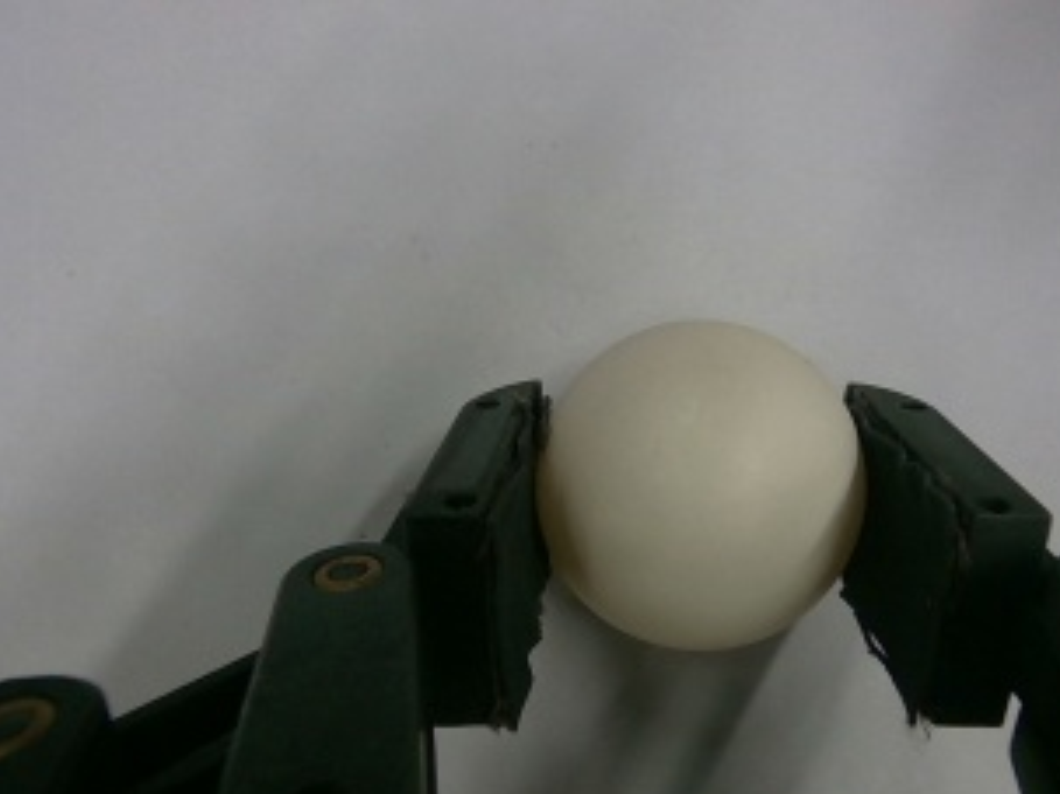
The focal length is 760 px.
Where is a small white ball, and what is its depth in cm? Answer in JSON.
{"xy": [701, 470], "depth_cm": 6.9}
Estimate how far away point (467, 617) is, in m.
0.070
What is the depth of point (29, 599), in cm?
10.4
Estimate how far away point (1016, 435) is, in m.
0.125
